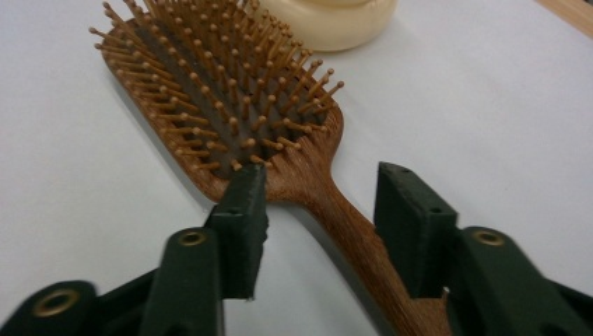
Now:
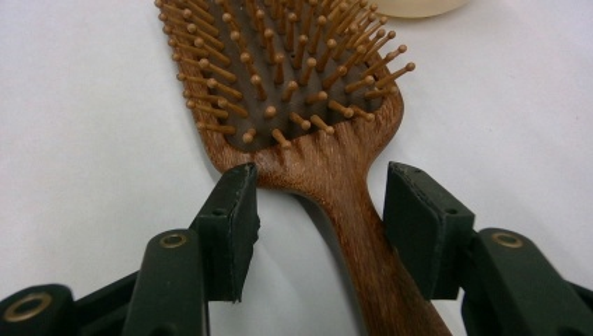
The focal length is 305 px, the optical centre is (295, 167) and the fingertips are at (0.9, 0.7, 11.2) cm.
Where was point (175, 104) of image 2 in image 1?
[154, 147]
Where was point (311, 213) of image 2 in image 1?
[297, 215]
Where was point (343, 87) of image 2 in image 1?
[295, 110]
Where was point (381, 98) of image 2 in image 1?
[325, 112]
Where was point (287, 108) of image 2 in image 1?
[257, 136]
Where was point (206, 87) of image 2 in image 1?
[189, 134]
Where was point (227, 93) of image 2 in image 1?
[207, 135]
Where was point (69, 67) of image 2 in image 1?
[46, 120]
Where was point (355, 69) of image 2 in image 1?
[302, 95]
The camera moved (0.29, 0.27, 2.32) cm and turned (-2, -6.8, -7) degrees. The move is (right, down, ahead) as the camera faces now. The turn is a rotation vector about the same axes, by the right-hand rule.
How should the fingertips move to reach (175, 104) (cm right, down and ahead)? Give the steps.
In image 1: (154, 147)
Lens distortion: small
With the camera's turn undone = (154, 147) rotated by (2, 6.8, 7) degrees = (199, 123)
Parallax in x = 199 - 175 = 24 px
Pixels from centre = 199 - 295 = -96 px
Depth = (focal length * move right - pixels from centre * move ahead) / parallax = (305 * 0.29 - (-96) * 2.32) / 24 = (88.45 - (-222.72)) / 24 = 311.17 / 24 = 13.0 cm
Right of the camera = (x - centre x) * depth / focal length = (175 - 295) * 13.0 / 305 = -5.1 cm
Down from the camera = (y - centre y) * depth / focal length = (104 - 167) * 13.0 / 305 = -2.7 cm
Offset = (right, down, depth) - fingertips = (-5.1, -2.7, 13.0) - (0.9, 0.7, 11.2) = (-6.0, -3.4, 1.8) cm
Is that point where the fingertips would close? no
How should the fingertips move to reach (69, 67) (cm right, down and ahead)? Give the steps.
In image 1: (46, 120)
Lens distortion: small
With the camera's turn undone = (46, 120) rotated by (2, 6.8, 7) degrees = (107, 88)
Parallax in x = 107 - 69 = 38 px
Pixels from centre = 107 - 295 = -188 px
Depth = (focal length * move right - pixels from centre * move ahead) / parallax = (305 * 0.29 - (-188) * 2.32) / 38 = (88.45 - (-436.16)) / 38 = 524.61 / 38 = 13.8 cm
Right of the camera: about -10.4 cm
Down from the camera: about -4.6 cm
Offset = (right, down, depth) - fingertips = (-10.4, -4.6, 13.8) - (0.9, 0.7, 11.2) = (-11.3, -5.3, 2.6) cm
Is that point where the fingertips would close? no
